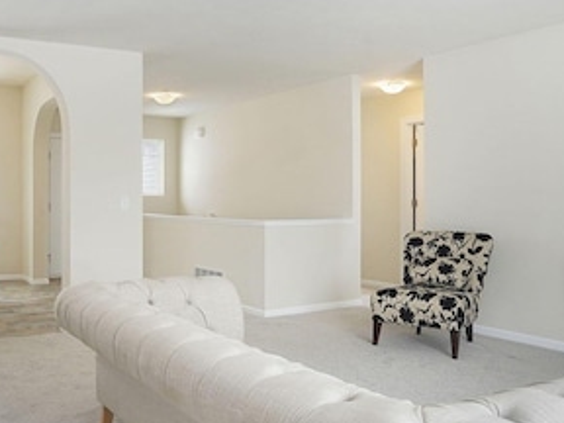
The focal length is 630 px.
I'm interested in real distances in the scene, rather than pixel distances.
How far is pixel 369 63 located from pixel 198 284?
3.76 m

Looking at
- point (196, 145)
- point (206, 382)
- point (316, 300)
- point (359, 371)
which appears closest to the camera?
point (206, 382)

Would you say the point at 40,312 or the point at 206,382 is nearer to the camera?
the point at 206,382

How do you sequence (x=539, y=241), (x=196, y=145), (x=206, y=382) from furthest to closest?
(x=196, y=145)
(x=539, y=241)
(x=206, y=382)

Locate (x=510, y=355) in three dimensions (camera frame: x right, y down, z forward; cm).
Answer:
(158, 102, 487)

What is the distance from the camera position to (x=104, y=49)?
5291mm

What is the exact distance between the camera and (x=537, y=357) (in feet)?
15.9

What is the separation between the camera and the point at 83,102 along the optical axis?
5.20 metres

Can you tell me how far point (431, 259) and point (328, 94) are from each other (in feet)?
7.95

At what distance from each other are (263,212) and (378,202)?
144 centimetres

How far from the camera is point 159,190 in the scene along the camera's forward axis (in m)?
9.97

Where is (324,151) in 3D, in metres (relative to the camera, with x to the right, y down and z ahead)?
(0.42, -0.66, 7.08)

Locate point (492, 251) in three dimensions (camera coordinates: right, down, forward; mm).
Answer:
(1641, 318, 5456)

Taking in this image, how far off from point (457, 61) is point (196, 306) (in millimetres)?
3699

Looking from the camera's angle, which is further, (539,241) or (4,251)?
(4,251)

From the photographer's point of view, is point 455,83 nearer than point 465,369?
No

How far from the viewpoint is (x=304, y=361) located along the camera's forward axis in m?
4.49

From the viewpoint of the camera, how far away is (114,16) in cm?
430

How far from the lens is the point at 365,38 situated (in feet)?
17.1

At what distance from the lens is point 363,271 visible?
8490 millimetres

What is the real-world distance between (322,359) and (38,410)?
6.70 feet

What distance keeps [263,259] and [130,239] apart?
1.30 m

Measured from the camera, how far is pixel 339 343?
198 inches
